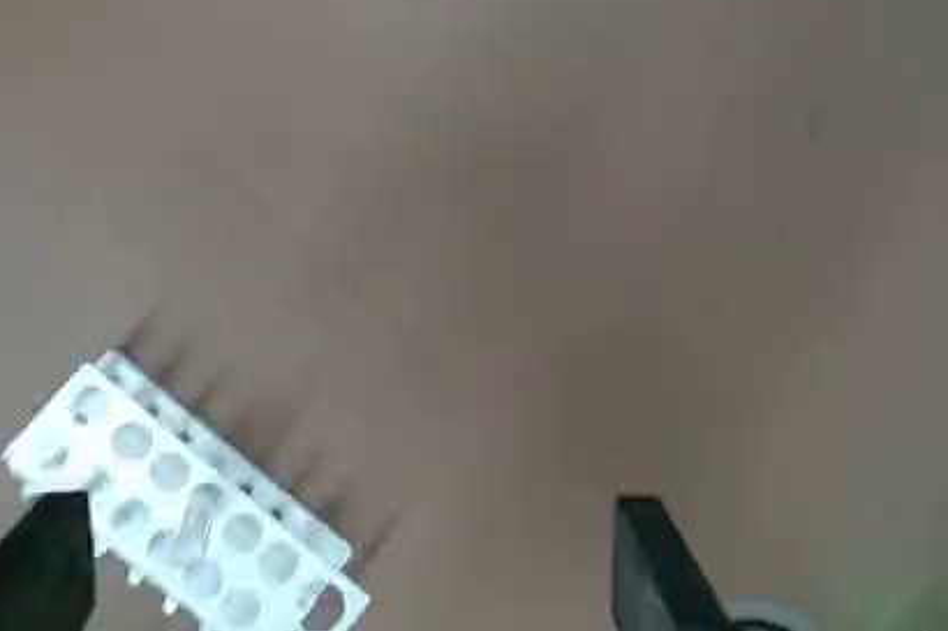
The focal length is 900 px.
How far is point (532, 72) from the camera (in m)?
0.675
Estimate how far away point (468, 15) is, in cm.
66.9
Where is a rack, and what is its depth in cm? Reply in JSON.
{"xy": [197, 525], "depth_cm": 52.6}
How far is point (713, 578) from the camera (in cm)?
67.8
